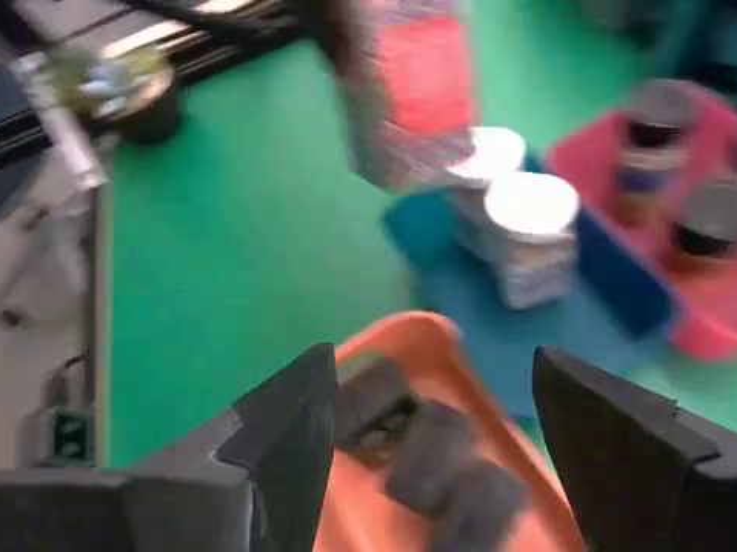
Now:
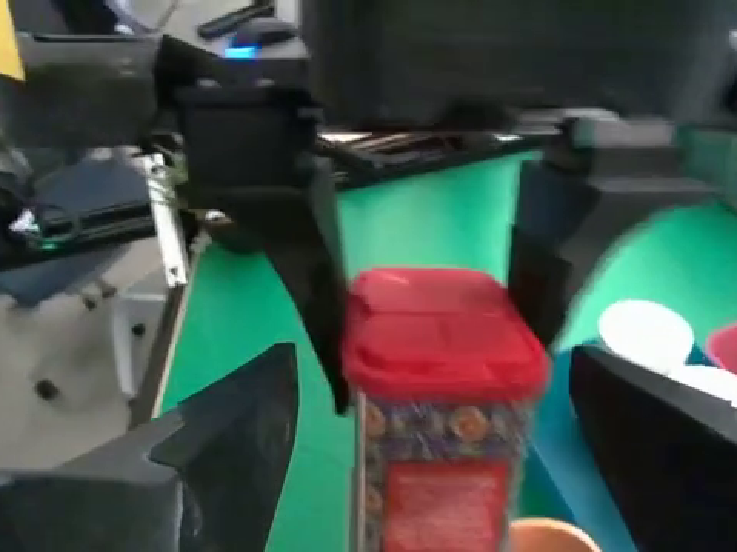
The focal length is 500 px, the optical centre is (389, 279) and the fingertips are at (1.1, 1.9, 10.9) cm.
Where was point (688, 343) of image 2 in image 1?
[514, 155]
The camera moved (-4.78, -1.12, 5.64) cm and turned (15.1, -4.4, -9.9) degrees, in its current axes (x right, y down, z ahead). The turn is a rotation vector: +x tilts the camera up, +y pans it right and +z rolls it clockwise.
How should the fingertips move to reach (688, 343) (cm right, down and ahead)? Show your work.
Match in image 1: (514, 155)
Lens distortion: small
Without the rotation = (514, 155) rotated by (-15.1, 4.4, 9.9) degrees = (560, 314)
Shift in x = 560 - 688 = -128 px
Pixels from centre = 560 - 389 = 171 px
Depth = (focal length * move right - pixels from centre * move ahead) / shift = (500 * (-4.78) - 171 * 5.64) / (-128) = (-2390 - 964.44) / (-128) = -3354.44 / (-128) = 26.2 cm
Right of the camera = (x - centre x) * depth / focal length = (688 - 389) * 26.2 / 500 = 15.7 cm
Down from the camera = (y - centre y) * depth / focal length = (343 - 279) * 26.2 / 500 = 3.4 cm
From the fingertips = (right, down, depth) - fingertips = (15.7, 3.4, 26.2) - (1.1, 1.9, 10.9) = (14.6, 1.5, 15.3) cm
Between the fingers? no
